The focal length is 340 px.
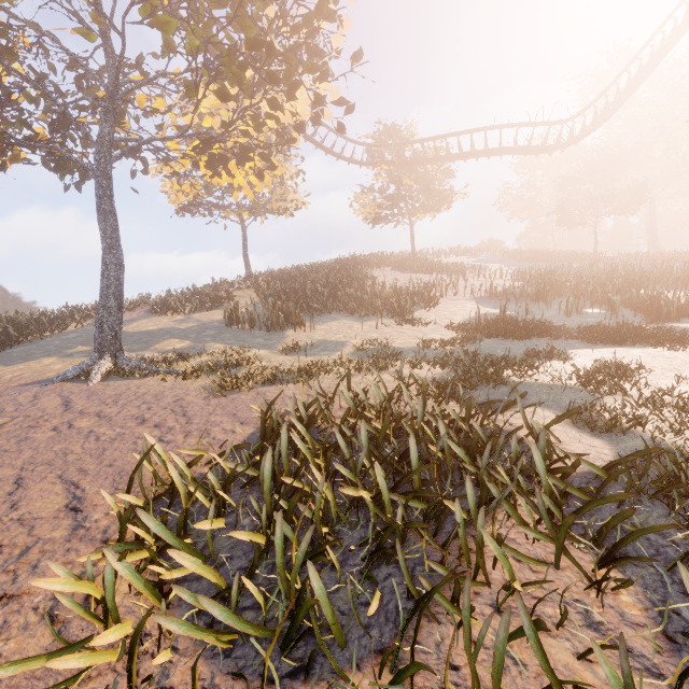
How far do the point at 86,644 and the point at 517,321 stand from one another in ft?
48.8

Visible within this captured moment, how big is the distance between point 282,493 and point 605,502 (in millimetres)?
3200

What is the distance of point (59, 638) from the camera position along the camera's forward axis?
8.27 ft

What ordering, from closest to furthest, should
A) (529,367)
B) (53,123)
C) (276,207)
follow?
(529,367), (53,123), (276,207)

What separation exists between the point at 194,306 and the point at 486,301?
56.2 feet

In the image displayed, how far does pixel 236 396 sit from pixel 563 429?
670cm

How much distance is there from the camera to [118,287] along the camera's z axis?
1117cm

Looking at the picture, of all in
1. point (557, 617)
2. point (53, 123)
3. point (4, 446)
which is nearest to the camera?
point (557, 617)

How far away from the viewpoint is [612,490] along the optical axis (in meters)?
4.27

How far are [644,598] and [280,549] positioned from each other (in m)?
3.03

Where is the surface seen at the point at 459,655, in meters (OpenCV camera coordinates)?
(0.82, 2.22, 2.46)

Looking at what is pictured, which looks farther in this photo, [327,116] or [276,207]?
[276,207]

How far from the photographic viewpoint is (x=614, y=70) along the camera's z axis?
149 ft

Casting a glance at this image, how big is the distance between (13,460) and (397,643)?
21.5ft

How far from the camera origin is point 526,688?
7.39ft

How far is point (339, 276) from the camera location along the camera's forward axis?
83.7ft

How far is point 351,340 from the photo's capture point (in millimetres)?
13312

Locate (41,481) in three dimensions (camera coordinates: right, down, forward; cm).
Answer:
(-430, 195, 489)

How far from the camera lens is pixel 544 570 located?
10.4 feet

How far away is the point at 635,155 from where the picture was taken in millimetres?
36906

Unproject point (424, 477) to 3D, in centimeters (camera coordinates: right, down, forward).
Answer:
(109, 181, 468)

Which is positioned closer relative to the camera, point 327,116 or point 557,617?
point 557,617

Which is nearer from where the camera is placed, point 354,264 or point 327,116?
point 327,116
